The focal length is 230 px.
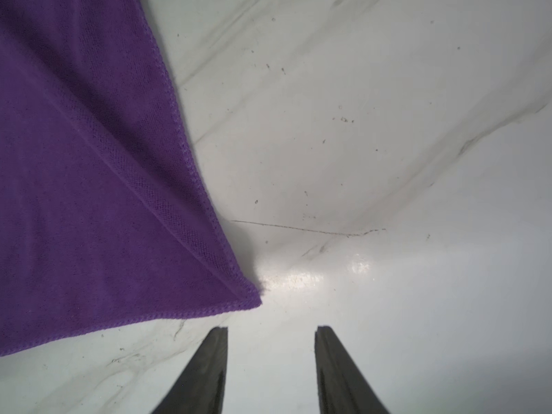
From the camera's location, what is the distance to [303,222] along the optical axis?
0.15m

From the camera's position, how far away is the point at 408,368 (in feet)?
0.52

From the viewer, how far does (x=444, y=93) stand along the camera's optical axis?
0.440 feet

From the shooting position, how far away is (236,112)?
0.15 metres

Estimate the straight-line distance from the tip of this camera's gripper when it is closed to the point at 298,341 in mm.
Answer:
79

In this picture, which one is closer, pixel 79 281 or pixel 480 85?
pixel 480 85

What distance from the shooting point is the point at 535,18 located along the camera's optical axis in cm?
12.6

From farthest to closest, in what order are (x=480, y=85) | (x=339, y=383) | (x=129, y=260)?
(x=129, y=260) > (x=480, y=85) > (x=339, y=383)

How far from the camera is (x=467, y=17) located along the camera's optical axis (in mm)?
129

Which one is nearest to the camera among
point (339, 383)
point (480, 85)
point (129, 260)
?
point (339, 383)

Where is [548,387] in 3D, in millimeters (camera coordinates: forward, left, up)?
(151, -175, -109)

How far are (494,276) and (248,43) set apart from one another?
202 millimetres

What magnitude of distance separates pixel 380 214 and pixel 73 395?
0.27 m

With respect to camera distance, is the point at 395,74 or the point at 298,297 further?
the point at 298,297

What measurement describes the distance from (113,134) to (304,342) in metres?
0.18

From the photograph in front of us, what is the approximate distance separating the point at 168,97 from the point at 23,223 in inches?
5.32

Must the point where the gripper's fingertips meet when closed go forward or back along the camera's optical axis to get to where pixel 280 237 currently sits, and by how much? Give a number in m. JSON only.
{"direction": "forward", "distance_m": 0.060}

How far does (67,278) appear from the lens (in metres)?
0.17

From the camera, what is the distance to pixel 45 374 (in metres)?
0.18

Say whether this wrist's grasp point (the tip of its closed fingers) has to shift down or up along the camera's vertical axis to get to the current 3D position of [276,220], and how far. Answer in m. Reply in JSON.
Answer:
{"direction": "up", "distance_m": 0.042}

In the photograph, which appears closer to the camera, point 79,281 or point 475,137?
point 475,137

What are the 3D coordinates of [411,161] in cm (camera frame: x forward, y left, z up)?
(14.1, -8.1, 2.5)

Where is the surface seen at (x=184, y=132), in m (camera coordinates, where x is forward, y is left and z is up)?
(0.150, 0.060, 0.045)

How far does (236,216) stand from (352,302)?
0.10 m

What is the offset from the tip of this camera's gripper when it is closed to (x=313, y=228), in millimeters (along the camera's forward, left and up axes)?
(57, -24, 38)

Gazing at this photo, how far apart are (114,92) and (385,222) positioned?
0.19 m

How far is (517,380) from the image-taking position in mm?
152
